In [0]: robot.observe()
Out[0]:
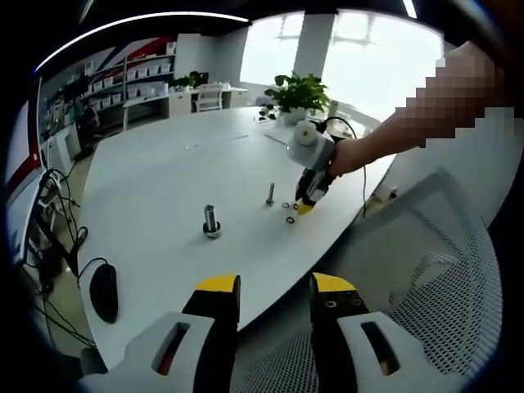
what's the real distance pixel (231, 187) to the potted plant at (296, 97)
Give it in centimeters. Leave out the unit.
83.6
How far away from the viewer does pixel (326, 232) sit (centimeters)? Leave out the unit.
38.0
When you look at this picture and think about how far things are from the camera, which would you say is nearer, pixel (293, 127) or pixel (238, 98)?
pixel (293, 127)
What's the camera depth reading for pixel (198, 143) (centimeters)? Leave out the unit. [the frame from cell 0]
64.7
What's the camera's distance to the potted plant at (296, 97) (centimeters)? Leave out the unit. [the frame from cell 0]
95.0
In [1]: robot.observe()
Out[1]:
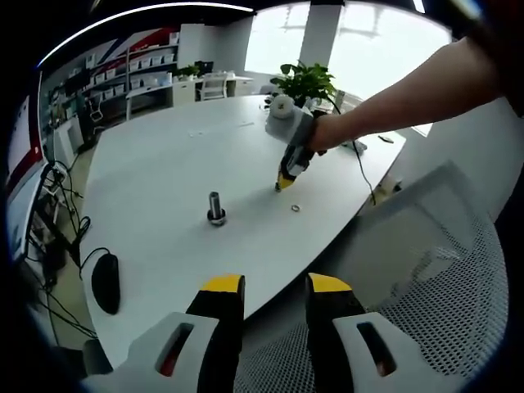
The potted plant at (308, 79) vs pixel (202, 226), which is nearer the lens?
pixel (202, 226)
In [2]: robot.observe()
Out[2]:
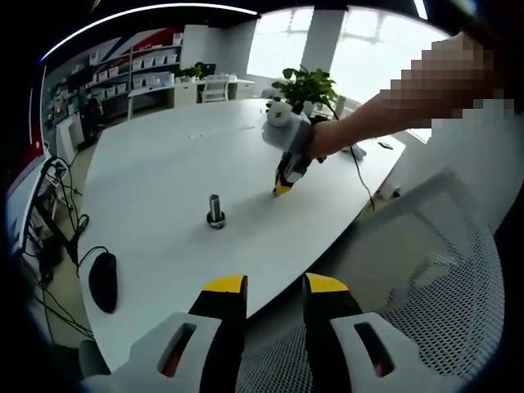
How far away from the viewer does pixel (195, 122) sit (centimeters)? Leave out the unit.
72.6
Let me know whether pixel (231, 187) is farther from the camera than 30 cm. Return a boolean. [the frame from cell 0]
True
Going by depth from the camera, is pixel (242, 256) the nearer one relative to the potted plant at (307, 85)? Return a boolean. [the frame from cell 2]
True
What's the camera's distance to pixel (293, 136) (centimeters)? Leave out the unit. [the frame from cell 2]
26.9
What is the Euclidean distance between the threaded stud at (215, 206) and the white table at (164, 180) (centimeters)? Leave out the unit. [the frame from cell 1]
21.4
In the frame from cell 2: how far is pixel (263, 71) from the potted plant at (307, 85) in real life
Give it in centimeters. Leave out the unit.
359.2
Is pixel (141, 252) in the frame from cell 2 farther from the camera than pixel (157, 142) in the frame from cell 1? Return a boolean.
False
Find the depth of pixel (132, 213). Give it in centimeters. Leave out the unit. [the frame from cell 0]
32.0
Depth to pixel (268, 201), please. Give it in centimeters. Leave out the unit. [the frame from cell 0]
41.8
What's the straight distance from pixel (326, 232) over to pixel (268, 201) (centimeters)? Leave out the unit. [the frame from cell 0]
15.7
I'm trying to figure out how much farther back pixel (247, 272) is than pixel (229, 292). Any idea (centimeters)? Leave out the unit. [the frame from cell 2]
18.5
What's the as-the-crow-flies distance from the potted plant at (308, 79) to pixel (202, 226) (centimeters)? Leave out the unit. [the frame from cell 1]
105.0
